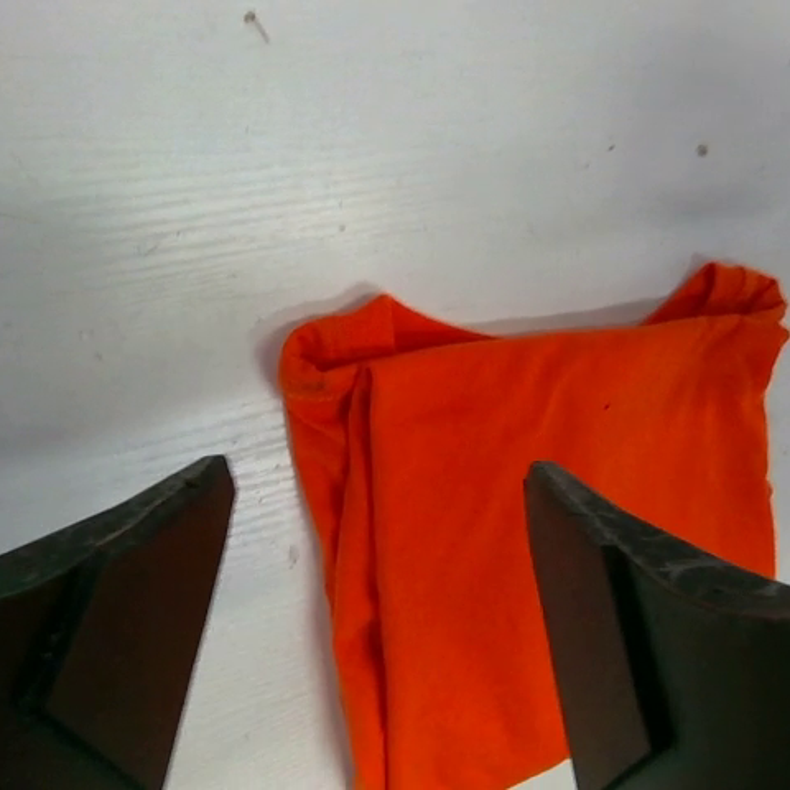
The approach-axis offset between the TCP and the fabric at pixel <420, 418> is 2.3 inches.
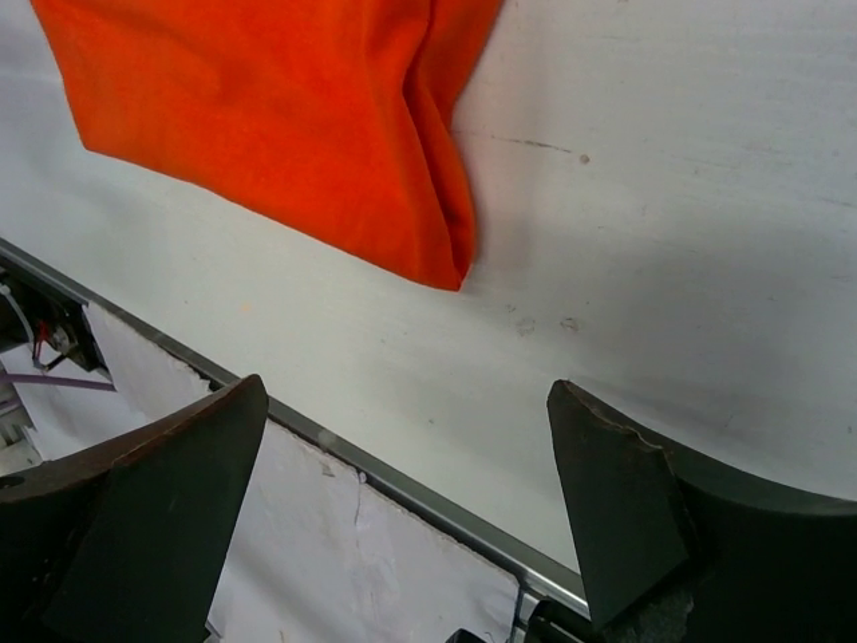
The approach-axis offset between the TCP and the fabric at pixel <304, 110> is 2.8 inches.
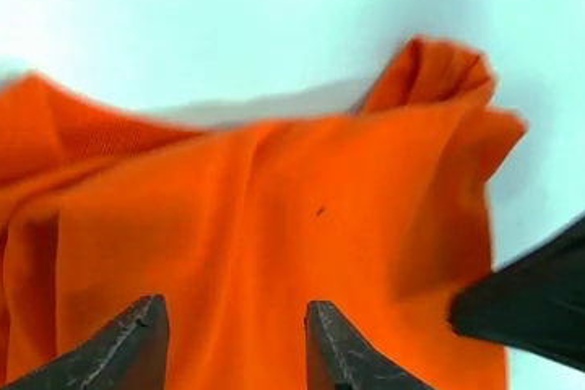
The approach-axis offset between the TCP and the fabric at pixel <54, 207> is 1.0 inches.
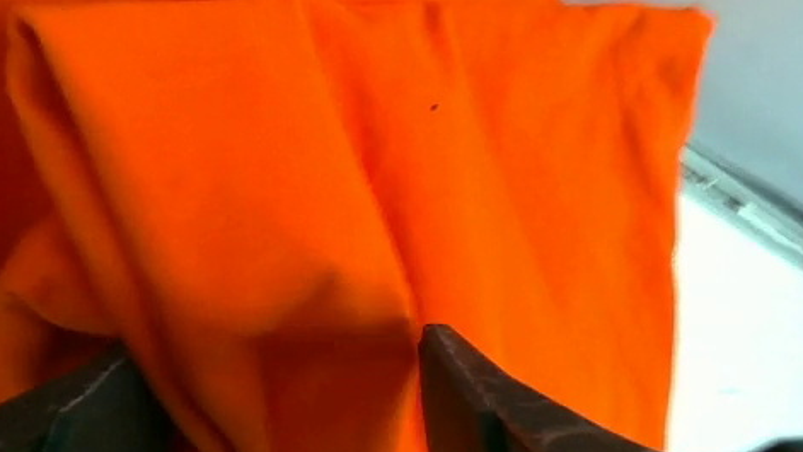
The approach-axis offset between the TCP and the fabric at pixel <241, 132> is 0.8 inches.
